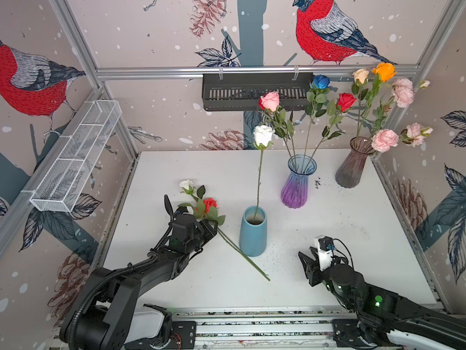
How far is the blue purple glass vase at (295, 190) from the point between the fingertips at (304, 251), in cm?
33.8
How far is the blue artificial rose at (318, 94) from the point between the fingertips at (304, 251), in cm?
51.7
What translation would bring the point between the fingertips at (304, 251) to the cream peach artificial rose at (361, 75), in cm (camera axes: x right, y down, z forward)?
22.3, -59.4, 9.0
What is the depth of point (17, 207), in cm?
61.3
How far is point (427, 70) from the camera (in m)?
0.945
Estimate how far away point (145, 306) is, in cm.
66.4
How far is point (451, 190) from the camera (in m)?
0.815
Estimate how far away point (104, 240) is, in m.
1.004
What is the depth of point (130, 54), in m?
0.933
